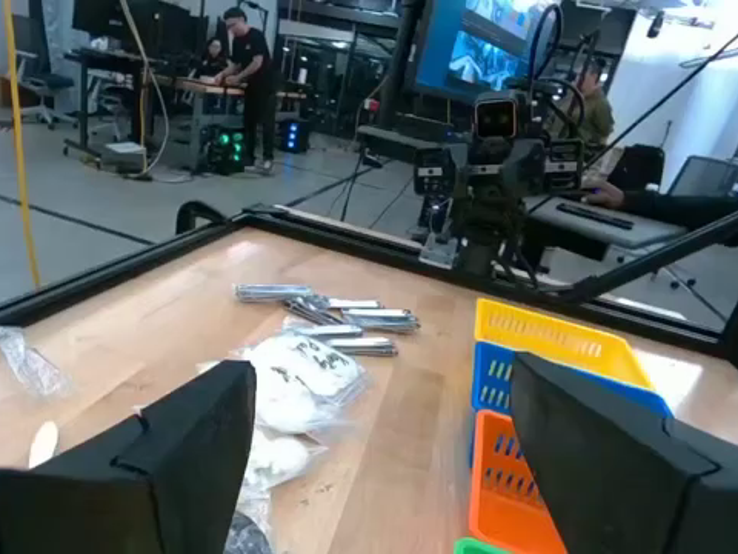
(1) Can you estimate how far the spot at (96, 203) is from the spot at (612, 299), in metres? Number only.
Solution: 2.744
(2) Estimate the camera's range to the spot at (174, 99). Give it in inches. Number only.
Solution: 137.5
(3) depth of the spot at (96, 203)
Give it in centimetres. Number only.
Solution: 269.6
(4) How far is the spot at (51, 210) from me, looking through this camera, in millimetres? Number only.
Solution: 2470
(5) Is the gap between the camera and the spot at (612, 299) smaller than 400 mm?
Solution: no
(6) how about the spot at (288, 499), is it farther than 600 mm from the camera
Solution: no
